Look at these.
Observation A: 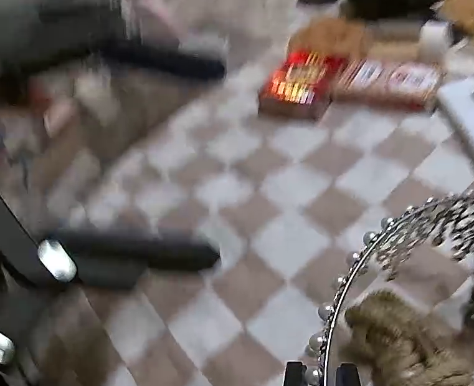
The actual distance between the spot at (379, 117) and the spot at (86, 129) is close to 269 millimeters.
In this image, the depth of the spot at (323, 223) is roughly 245 millimeters.
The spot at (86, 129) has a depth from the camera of 356 millimeters.
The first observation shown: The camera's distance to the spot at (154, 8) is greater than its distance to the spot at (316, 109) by 110 millimeters.
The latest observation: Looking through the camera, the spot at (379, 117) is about 298 millimeters away.
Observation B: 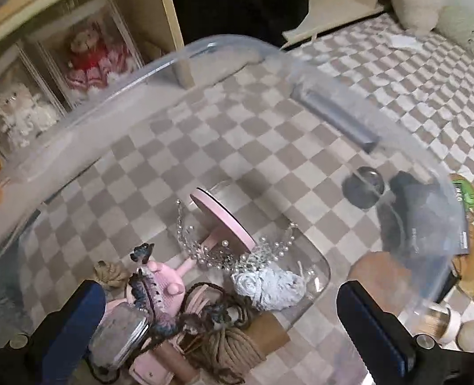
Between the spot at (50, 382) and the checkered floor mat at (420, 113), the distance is 642 millimeters.
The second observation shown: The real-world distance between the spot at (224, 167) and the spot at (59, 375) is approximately 357 millimeters.
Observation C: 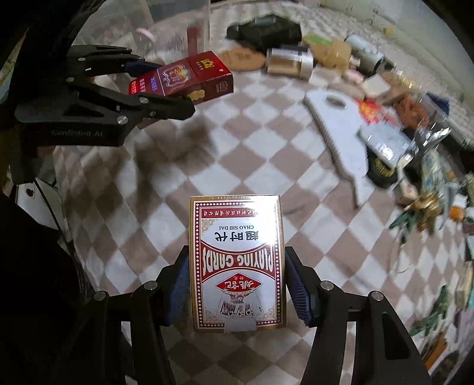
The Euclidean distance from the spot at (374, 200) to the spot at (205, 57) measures 264 millimeters.
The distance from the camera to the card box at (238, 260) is 102 millimeters.
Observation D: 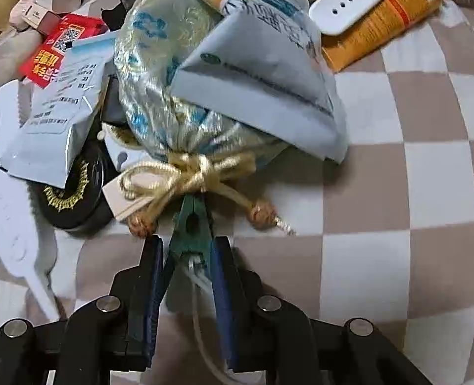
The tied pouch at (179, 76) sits 86 millimeters from the camera.
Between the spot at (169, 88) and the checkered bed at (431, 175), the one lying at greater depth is the checkered bed at (431, 175).
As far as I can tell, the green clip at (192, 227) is 123 millimeters from the camera.
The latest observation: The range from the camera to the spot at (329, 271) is 123 millimeters.
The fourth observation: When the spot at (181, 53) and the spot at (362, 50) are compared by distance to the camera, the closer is the spot at (181, 53).
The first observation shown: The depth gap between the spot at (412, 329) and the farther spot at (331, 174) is 125 millimeters.
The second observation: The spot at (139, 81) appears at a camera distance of 199 millimeters.
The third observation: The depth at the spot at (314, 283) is 77 millimeters.
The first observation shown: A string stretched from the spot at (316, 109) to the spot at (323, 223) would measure 113 millimeters.
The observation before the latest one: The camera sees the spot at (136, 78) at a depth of 144 millimeters.
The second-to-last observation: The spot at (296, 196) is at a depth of 198 millimeters.
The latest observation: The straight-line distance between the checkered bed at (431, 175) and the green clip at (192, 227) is 113 millimeters.
